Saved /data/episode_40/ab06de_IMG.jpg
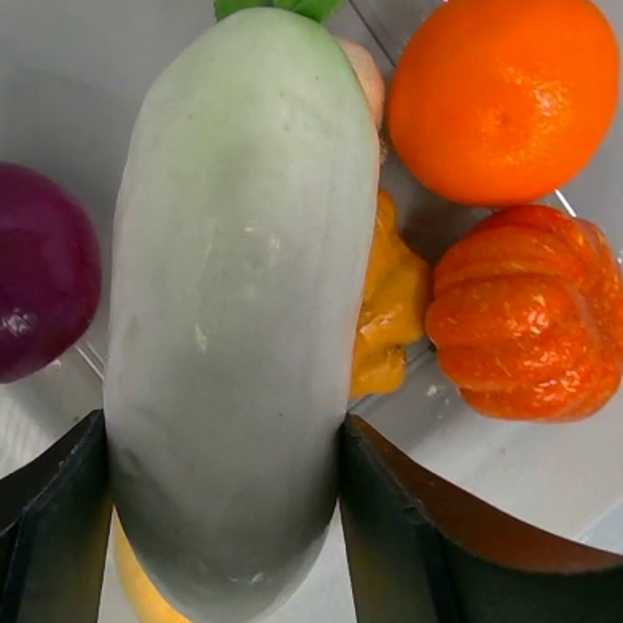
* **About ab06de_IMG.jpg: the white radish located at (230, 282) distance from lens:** 11.4 centimeters
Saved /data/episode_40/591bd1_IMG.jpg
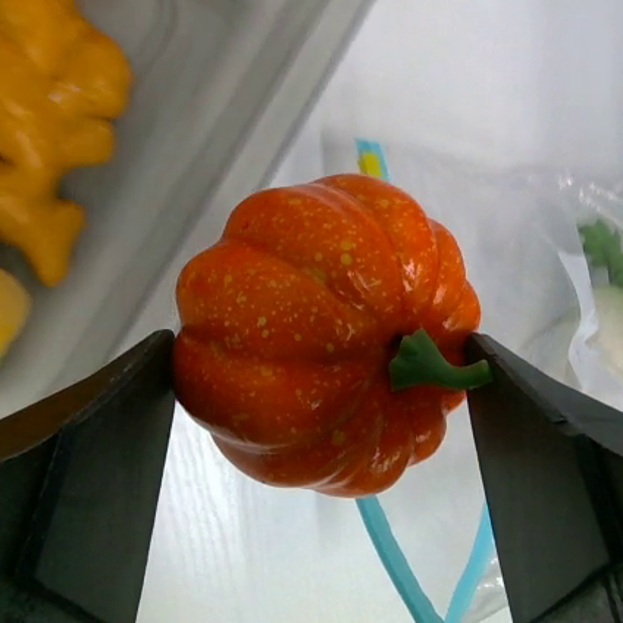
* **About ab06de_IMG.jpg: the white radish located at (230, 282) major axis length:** 12.5 centimeters
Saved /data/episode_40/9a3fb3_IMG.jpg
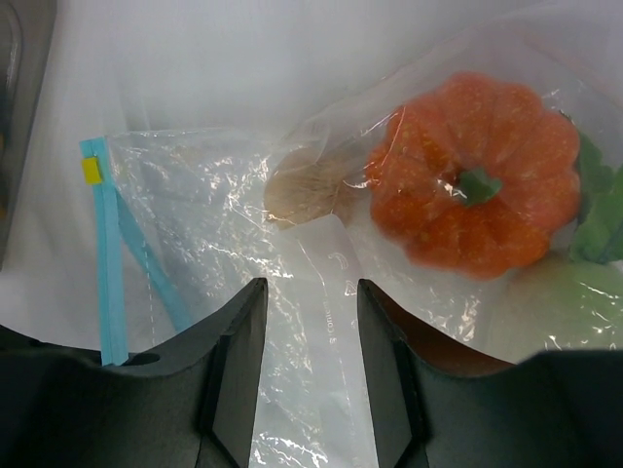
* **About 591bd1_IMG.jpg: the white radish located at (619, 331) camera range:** 42.2 centimeters
